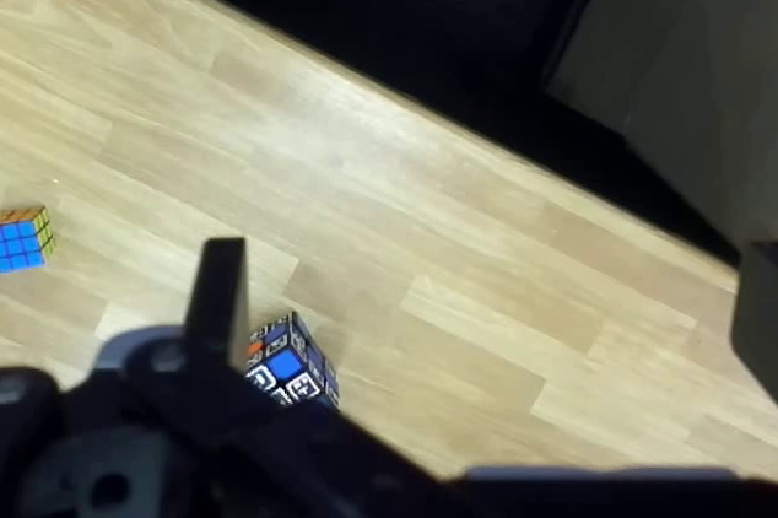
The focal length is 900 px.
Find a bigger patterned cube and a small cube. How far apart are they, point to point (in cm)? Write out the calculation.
Bigger patterned cube: pixel (292, 372), depth ≈ 53.3 cm
Small cube: pixel (19, 235), depth ≈ 53.1 cm
Gap in the image plane ≈ 18.1 cm
Depth gap = 53.3 − 53.1 = 0.2 cm
Straight-line distance = √(gap in the image plane² + depth gap²) = √(18.1² + 0.2²) = 18.1 cm
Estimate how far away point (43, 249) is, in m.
0.567
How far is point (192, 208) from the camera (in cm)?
56.4
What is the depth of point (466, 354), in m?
0.592
